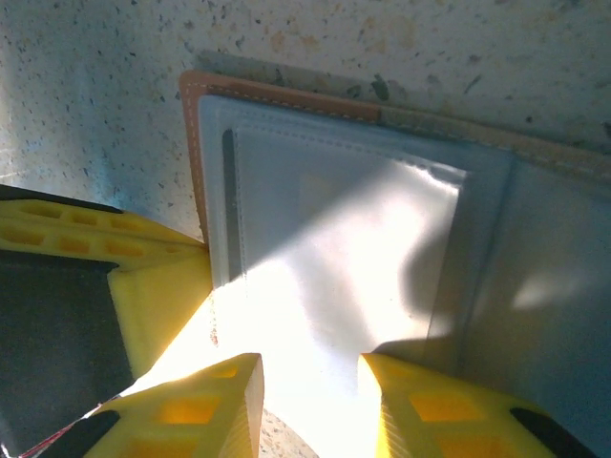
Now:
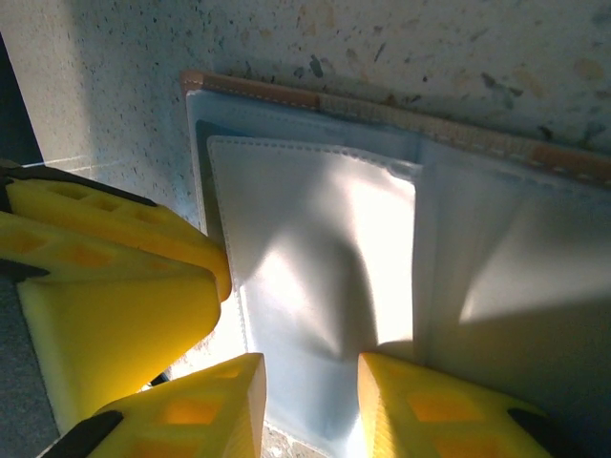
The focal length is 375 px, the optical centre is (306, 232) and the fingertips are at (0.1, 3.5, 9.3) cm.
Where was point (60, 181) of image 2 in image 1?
[24, 200]
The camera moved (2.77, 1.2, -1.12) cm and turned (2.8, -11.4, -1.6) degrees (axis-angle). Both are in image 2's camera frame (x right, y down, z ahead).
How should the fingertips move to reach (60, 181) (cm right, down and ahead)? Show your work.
In image 1: (24, 200)
Lens distortion: small
Without the rotation = (24, 200) rotated by (-2.8, 11.4, 1.6) degrees = (128, 215)
Disparity in x = 128 − 60 = 68 px
Pixels from centre = 128 − 306 = -178 px
Depth = (focal length × move right − pixels from centre × move ahead) ÷ disparity = (375 × 2.77 − (-178) × (-1.12)) ÷ 68 = (1038.75 − 199.36) ÷ 68 = 839.39 ÷ 68 = 12.3 cm
Right of the camera = (x − centre x) × depth ÷ focal length = (60 − 306) × 12.3 ÷ 375 = -8.1 cm
Down from the camera = (y − centre y) × depth ÷ focal length = (181 − 232) × 12.3 ÷ 375 = -1.7 cm
From the fingertips = (right, down, depth) − fingertips = (-8.1, -1.7, 12.3) − (0.1, 3.5, 9.3) = (-8.2, -5.2, 3.0) cm
Between the fingers? no
